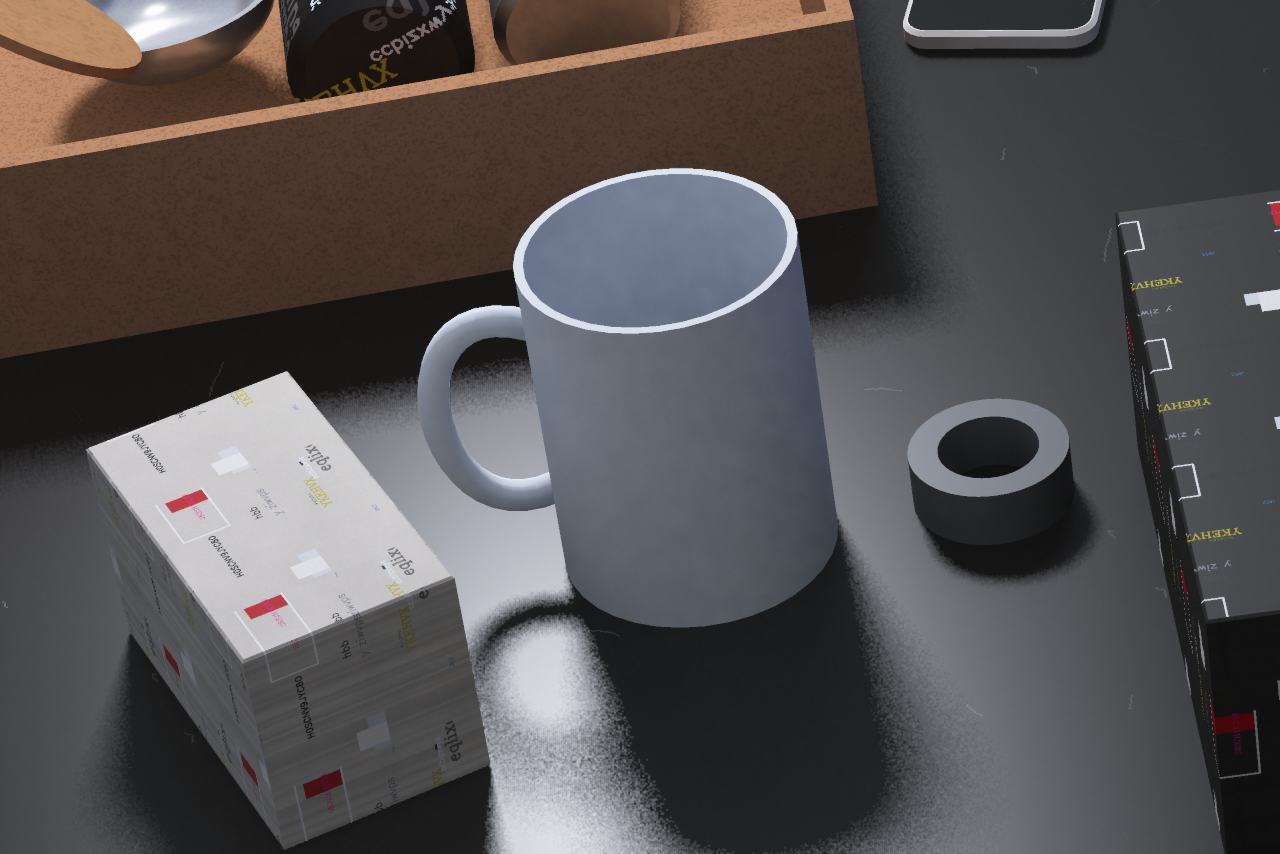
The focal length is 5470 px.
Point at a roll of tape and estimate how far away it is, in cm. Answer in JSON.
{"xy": [993, 498], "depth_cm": 169.1}
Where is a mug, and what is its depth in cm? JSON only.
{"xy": [663, 412], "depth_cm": 164.0}
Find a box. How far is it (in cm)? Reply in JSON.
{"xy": [290, 608], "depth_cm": 160.2}
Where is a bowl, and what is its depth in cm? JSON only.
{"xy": [185, 34], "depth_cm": 197.4}
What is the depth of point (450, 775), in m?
1.64
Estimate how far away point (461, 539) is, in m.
1.74
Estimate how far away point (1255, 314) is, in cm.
162.4
